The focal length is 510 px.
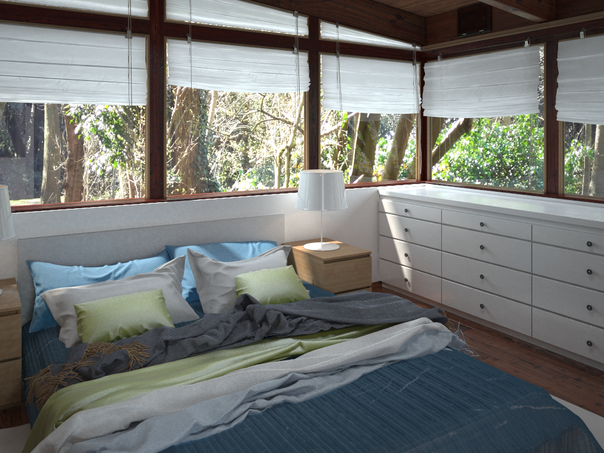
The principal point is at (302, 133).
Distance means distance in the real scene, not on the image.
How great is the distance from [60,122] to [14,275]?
0.99 metres

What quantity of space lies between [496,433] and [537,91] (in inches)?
108

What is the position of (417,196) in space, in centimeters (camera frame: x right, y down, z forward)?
(96, 52, 425)

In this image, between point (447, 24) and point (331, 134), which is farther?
point (447, 24)

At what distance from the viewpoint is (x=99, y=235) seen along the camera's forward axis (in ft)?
11.1

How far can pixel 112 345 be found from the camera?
247 centimetres

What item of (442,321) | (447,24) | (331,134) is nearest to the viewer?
(442,321)

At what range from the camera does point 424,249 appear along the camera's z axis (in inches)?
165

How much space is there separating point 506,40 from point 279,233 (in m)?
2.46

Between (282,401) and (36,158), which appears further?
(36,158)

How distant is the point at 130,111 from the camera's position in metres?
3.66

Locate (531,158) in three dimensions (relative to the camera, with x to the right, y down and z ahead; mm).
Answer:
(1839, 207, 4119)

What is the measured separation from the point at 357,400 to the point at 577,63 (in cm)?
291

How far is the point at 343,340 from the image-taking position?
258cm

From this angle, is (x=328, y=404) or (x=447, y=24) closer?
(x=328, y=404)

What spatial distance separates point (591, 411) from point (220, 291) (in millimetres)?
2078

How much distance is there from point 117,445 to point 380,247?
3256 mm

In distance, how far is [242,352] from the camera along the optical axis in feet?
7.91

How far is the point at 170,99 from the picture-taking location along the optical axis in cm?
381

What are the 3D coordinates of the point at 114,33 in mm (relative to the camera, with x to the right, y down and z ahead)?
(-1303, -688, 3569)

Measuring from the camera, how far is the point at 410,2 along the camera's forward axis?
189 inches

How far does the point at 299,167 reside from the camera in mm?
4400

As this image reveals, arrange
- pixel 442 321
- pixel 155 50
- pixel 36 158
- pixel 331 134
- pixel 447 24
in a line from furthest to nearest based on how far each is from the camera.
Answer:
pixel 447 24 → pixel 331 134 → pixel 155 50 → pixel 36 158 → pixel 442 321
